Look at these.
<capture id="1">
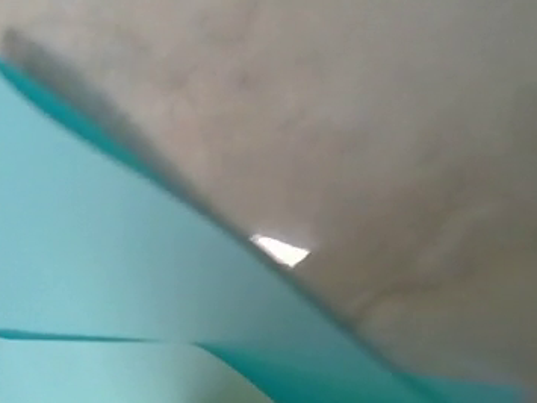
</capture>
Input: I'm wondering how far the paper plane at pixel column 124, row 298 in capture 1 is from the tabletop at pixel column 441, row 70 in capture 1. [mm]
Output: 54 millimetres.
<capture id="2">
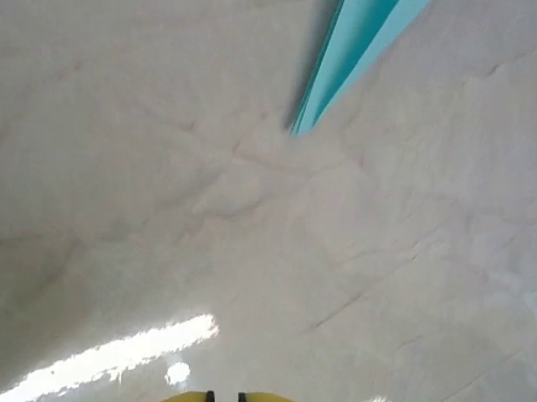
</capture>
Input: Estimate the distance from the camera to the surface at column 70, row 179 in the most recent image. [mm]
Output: 103 millimetres.
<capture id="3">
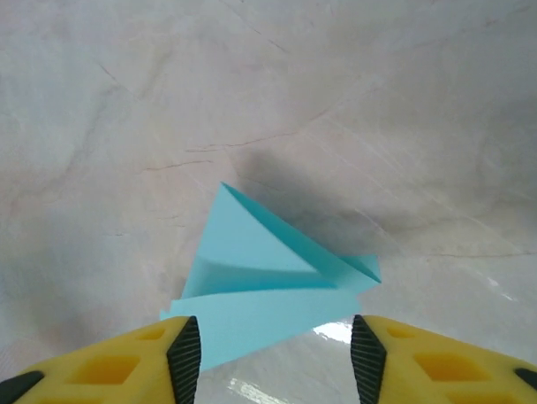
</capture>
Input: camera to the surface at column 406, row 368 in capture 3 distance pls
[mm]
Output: 62 millimetres.
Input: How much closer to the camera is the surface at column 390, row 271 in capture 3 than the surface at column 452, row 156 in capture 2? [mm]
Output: 62 millimetres.
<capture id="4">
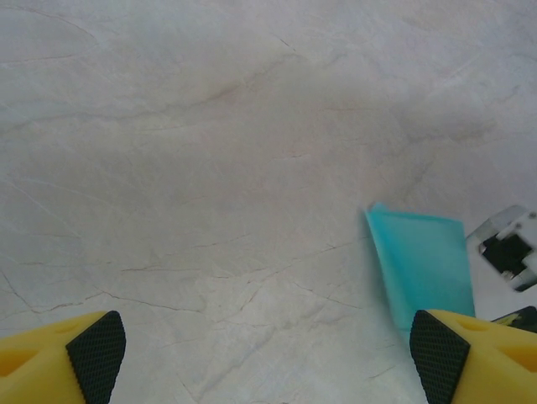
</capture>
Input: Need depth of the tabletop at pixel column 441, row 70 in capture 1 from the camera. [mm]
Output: 50 millimetres.
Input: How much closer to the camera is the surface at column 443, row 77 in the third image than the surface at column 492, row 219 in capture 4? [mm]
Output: 73 millimetres.
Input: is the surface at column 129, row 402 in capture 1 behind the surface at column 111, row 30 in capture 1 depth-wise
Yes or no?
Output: Yes.
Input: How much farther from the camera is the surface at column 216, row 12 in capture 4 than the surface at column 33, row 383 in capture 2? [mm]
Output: 188 millimetres.
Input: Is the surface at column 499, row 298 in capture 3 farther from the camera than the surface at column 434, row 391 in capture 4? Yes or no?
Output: Yes.
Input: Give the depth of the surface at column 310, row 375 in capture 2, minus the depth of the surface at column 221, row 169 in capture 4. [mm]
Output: -87 millimetres.
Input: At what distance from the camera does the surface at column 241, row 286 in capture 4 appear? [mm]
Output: 227 millimetres.
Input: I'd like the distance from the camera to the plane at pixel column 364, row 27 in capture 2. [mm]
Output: 150 millimetres.
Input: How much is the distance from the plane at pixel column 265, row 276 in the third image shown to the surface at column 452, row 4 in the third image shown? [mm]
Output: 122 millimetres.
